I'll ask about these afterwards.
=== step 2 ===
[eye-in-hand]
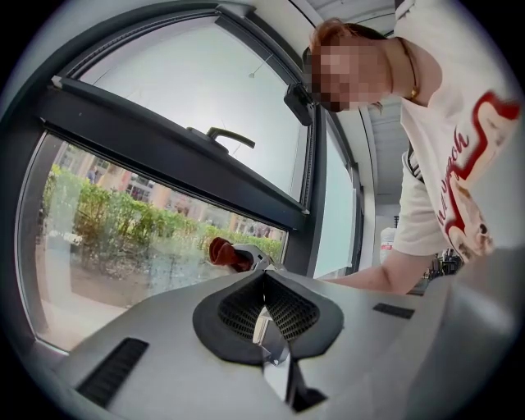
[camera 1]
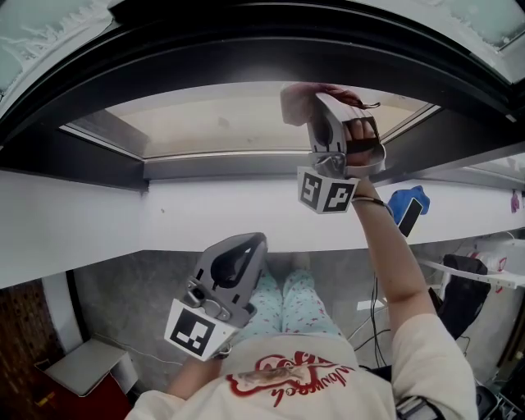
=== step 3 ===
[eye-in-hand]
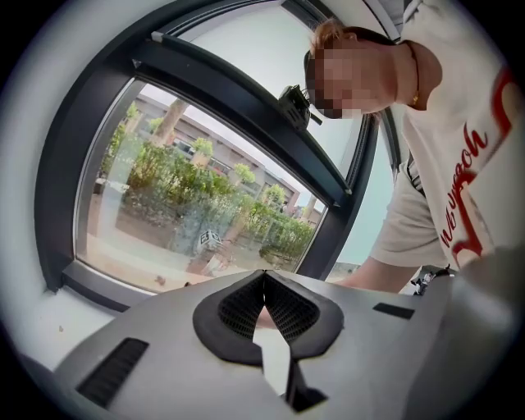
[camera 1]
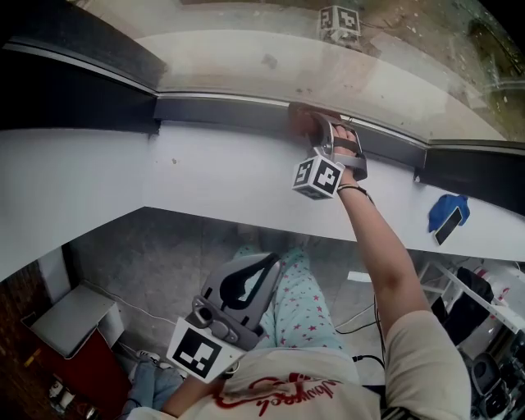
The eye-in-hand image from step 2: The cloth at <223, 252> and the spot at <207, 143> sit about 10 inches from each other.
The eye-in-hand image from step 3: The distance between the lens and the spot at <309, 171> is 14 inches.
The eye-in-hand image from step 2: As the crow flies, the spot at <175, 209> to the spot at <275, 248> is 16 inches.
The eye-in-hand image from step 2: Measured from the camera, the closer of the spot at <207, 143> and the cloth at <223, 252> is the spot at <207, 143>.
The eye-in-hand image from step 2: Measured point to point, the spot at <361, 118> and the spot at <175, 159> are 87 inches apart.
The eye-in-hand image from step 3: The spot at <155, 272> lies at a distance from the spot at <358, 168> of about 40 inches.
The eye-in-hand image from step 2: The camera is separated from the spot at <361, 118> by 49 inches.
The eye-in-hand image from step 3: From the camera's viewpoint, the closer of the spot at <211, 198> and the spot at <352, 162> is the spot at <211, 198>.
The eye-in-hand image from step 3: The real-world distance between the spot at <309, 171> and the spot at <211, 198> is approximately 12 inches.
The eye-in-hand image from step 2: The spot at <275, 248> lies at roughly 20 inches from the camera.
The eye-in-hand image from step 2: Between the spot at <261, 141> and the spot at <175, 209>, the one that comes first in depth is the spot at <175, 209>.
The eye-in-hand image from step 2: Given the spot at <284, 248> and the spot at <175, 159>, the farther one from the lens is the spot at <284, 248>.
